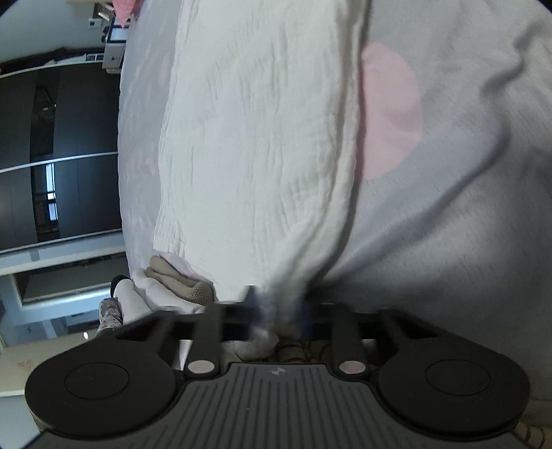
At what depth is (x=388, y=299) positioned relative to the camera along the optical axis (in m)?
0.107

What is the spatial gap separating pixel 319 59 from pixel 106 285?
3.670 metres

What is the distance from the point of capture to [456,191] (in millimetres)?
75

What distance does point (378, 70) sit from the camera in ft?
0.298

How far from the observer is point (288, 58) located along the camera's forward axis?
0.411 ft

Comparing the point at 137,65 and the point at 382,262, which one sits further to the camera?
the point at 137,65

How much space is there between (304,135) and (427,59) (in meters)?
0.073

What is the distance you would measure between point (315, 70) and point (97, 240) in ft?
7.744

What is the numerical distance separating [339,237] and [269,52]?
0.124 meters

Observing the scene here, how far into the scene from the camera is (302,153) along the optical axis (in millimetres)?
128

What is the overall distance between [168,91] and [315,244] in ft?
1.148

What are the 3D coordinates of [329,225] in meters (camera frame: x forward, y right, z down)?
(0.124, 0.026, -0.003)

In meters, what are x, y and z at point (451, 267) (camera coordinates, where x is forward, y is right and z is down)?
(0.081, 0.067, 0.014)

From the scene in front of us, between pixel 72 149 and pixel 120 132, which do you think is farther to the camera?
pixel 72 149

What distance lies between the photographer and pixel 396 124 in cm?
9.1

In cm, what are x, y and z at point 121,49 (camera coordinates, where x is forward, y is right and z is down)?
(116.2, -104.5, -122.9)

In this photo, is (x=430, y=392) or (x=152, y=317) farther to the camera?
(x=152, y=317)

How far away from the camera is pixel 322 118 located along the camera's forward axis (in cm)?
11.5

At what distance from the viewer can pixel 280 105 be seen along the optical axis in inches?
5.33

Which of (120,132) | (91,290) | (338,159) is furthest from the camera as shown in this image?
(91,290)

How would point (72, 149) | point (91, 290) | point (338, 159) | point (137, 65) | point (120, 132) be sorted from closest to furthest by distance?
point (338, 159) < point (137, 65) < point (120, 132) < point (72, 149) < point (91, 290)

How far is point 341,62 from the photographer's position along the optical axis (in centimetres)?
10.2

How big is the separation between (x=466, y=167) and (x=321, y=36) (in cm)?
9.7
